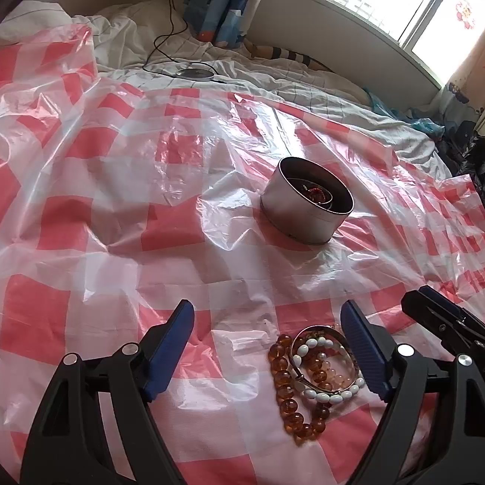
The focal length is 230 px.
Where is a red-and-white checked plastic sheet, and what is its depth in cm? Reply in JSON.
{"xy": [110, 231], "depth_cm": 17.0}
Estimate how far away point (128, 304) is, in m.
0.13
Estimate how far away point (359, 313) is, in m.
0.10
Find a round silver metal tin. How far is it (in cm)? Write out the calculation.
Location: (304, 219)
Endpoints: (268, 182), (343, 221)
Size in the image = √((343 − 268)² + (221 − 182)²) = 85 px
Actual size ≈ 8.7 cm
Distance from the camera = focal length × actual size ÷ size in the image = 230 × 8.7 ÷ 85 = 23.5 cm
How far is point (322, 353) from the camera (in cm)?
17.0
